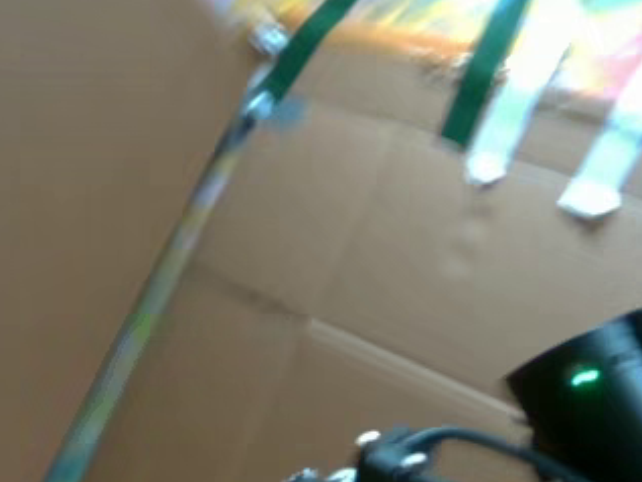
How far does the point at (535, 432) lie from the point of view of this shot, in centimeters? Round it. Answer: ~27 centimeters.
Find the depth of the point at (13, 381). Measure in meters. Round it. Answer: ~0.74 meters.
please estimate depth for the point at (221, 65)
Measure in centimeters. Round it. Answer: ~92 centimeters.
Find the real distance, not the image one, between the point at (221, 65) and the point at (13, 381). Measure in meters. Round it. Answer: ~0.50 meters.
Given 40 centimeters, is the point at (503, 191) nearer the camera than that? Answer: Nope.
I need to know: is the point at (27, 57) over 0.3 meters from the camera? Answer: Yep.
